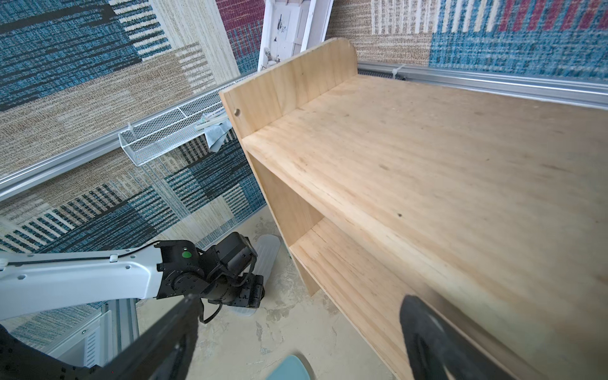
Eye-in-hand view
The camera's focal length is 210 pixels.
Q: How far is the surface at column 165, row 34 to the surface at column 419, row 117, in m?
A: 0.575 m.
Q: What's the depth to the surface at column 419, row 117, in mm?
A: 205 mm.
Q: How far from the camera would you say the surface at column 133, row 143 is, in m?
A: 0.483 m.
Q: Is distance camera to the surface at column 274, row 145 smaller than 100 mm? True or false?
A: False.
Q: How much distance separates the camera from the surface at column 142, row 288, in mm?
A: 312 mm.
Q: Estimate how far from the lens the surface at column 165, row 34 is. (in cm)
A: 48.8 cm.
